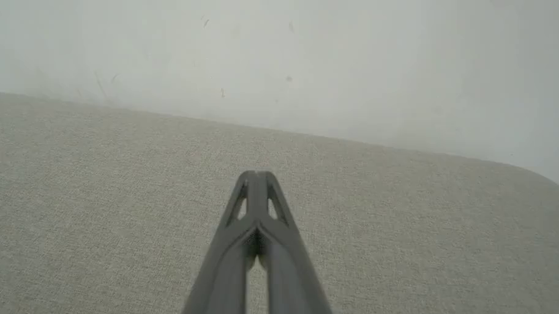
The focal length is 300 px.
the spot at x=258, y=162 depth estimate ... 37.5 centimeters.
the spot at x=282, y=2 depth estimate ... 46.1 centimeters.
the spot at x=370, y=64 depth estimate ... 50.8 centimeters.
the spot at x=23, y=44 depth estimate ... 56.2 centimeters.
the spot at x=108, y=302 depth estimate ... 21.9 centimeters.
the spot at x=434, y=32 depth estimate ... 46.7 centimeters.
